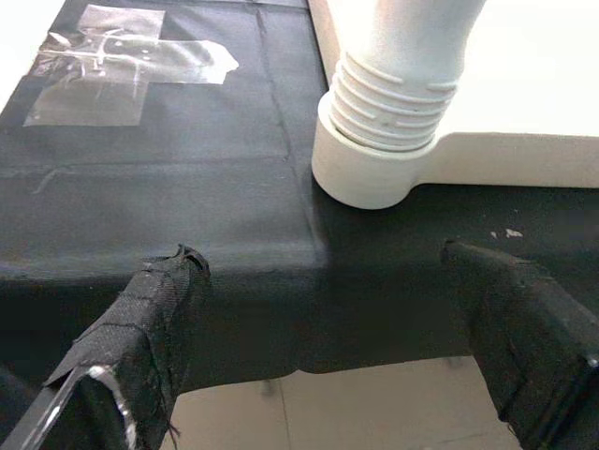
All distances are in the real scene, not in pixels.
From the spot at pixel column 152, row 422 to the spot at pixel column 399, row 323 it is 17.0 cm.
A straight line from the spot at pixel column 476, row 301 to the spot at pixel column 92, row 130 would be 23.0 cm long.
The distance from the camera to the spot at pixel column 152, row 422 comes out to 7.1 cm.
